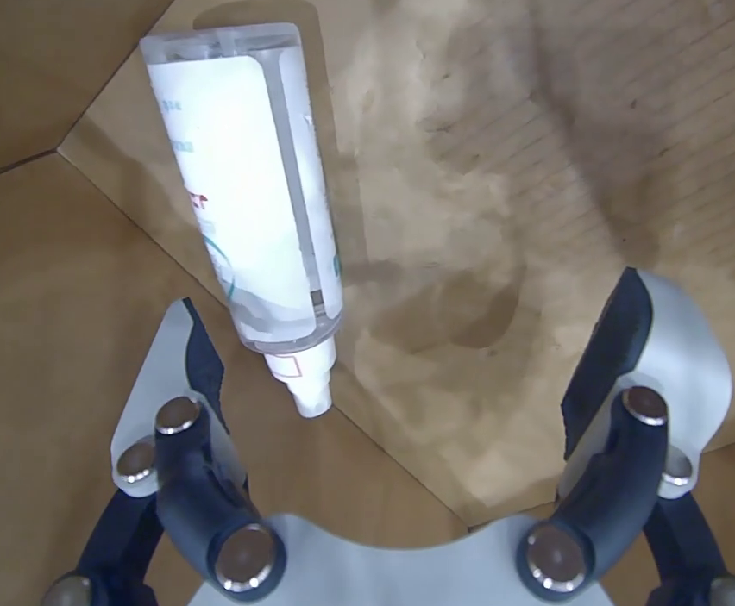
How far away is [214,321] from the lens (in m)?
0.182

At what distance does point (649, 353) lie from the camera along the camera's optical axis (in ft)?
0.259

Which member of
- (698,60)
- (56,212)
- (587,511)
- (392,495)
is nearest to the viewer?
(587,511)

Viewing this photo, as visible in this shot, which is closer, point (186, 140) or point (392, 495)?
point (186, 140)

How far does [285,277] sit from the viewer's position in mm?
136

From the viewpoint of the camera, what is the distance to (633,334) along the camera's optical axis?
0.273 ft

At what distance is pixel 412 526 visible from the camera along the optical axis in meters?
0.223

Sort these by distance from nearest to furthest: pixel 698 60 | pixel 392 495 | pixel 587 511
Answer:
1. pixel 587 511
2. pixel 698 60
3. pixel 392 495

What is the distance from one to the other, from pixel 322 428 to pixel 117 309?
9.9cm

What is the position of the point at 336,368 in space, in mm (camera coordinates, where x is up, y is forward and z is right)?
(-31, 201, -14)

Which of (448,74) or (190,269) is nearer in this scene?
(448,74)

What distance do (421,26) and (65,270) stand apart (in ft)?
0.452

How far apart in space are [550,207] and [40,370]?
6.49 inches

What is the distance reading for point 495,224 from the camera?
14.5 cm

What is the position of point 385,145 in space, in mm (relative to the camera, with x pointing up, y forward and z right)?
(52, 136, 5)

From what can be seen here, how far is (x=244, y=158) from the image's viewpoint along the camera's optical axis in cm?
11.3

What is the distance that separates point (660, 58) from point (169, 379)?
0.156 metres

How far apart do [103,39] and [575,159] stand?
147 mm

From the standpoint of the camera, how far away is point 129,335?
0.155m

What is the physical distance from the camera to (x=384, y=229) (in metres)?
0.155

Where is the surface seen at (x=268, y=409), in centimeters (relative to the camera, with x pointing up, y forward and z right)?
(-4.5, 18.6, -4.1)

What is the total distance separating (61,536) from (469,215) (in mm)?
147
